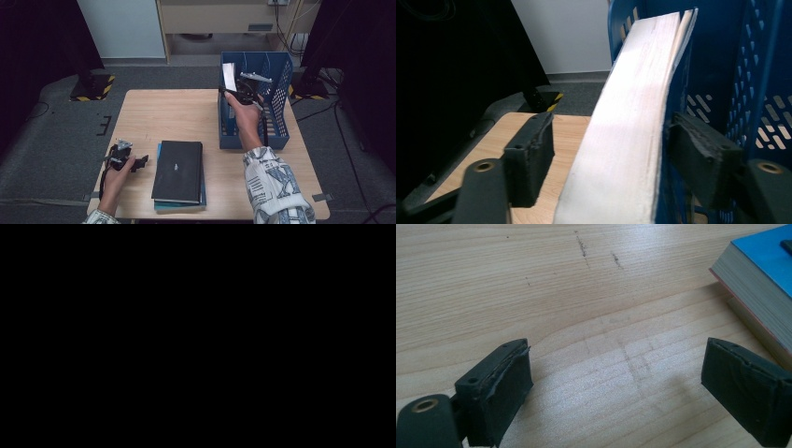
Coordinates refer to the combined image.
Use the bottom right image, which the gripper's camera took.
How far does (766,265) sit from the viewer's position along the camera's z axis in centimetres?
10.0

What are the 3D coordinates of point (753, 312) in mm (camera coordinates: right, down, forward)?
(86, -12, 109)

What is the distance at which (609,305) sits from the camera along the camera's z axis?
5.04 inches

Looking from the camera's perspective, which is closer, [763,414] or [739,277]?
[763,414]

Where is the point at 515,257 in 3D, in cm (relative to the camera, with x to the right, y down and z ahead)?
(-5.6, -5.6, 14.4)

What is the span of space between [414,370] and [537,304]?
7.2cm

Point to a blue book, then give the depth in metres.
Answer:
(765,262), 0.101 metres

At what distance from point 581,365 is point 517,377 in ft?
0.132

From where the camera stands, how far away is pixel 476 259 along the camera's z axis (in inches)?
5.57

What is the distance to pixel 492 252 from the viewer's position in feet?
0.476

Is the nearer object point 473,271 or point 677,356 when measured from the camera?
point 677,356

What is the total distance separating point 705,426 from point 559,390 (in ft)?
0.243

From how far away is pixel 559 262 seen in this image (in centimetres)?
14.3

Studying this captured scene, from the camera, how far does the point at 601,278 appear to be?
0.454 feet

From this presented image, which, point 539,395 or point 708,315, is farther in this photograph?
point 708,315

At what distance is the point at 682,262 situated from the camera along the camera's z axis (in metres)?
0.149

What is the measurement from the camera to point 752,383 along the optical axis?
0.065m

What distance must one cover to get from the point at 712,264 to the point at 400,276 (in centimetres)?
21.6
